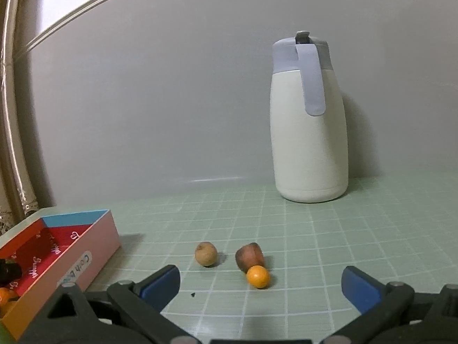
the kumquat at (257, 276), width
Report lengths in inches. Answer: 1.0 inches
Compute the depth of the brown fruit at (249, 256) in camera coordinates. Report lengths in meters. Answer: 0.251 meters
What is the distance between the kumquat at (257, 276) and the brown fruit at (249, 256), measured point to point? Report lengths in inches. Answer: 0.9 inches
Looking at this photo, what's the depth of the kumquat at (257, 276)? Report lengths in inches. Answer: 9.3 inches
